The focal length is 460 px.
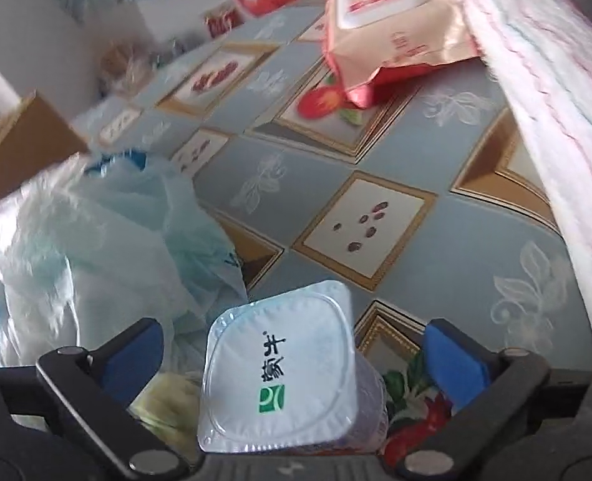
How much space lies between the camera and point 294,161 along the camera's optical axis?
13.15 inches

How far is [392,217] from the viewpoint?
0.846 ft

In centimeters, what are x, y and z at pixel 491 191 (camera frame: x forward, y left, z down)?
(23.3, -10.4, -2.5)

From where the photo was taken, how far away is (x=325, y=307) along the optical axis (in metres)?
0.141

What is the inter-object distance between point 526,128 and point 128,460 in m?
0.232

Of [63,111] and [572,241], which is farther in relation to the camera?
[63,111]

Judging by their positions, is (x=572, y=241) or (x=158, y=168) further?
(x=158, y=168)

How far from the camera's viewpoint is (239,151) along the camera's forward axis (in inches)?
14.87

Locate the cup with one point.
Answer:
[282, 373]

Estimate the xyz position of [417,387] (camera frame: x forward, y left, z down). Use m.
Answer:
(0.189, -0.052, 0.063)

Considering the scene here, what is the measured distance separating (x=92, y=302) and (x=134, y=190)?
0.071 m

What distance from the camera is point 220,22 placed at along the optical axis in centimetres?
179.6

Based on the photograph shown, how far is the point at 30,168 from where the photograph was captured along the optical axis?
0.417 meters

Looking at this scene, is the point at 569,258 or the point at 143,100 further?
the point at 143,100

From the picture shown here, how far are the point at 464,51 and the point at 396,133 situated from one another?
7.6 cm

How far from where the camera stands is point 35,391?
0.078m

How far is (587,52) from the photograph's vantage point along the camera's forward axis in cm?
18.5

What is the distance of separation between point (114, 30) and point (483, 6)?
195.1 centimetres
